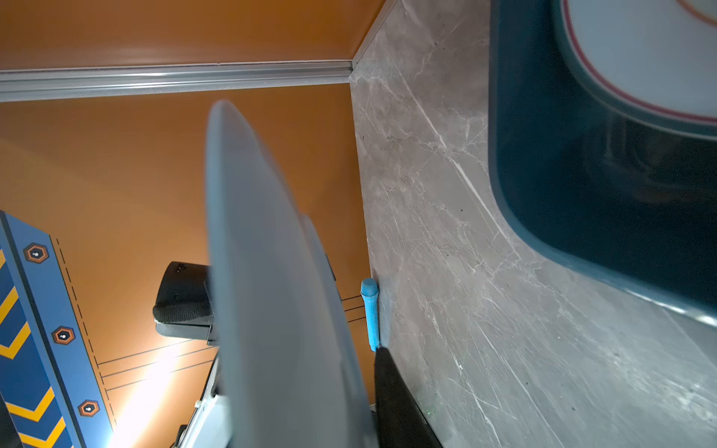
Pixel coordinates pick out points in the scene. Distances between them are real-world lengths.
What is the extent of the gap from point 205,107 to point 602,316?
30.47 inches

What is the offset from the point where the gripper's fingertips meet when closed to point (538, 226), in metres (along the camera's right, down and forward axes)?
(0.109, -0.045, 0.050)

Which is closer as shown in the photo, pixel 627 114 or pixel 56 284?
pixel 627 114

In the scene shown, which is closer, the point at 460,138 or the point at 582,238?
the point at 582,238

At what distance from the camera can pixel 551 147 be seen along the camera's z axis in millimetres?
162

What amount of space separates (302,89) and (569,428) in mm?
737

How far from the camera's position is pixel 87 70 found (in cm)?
54.4

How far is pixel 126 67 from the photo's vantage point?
1.832 feet

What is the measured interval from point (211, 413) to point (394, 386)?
0.319 m

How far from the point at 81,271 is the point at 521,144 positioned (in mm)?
908

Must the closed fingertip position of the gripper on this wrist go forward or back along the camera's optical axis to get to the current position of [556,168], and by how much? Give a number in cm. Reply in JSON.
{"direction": "forward", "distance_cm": 6.8}

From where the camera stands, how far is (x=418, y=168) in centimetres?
39.3

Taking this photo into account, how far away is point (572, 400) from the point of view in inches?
8.27

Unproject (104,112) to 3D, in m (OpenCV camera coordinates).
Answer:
(-0.572, -0.226, 0.585)

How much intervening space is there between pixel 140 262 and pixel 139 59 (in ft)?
1.464

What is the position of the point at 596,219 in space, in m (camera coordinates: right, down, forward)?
(0.142, 0.002, 0.144)

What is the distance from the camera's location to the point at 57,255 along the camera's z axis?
596 mm

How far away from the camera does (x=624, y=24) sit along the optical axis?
12.2 cm

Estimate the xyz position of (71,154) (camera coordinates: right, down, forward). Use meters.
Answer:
(-0.644, -0.134, 0.582)

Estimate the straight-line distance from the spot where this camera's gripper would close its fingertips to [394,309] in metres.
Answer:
0.528

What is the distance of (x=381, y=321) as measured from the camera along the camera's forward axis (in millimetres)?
714

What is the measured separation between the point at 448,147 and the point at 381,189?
0.256 m

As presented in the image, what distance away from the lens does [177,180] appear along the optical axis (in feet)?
2.090

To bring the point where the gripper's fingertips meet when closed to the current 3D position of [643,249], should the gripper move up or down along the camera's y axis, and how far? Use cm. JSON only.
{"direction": "up", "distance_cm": 3.6}

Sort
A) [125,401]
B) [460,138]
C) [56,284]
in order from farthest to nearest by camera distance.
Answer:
[125,401], [56,284], [460,138]

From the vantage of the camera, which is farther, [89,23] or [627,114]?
[89,23]

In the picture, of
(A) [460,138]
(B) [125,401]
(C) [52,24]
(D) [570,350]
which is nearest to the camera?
(D) [570,350]
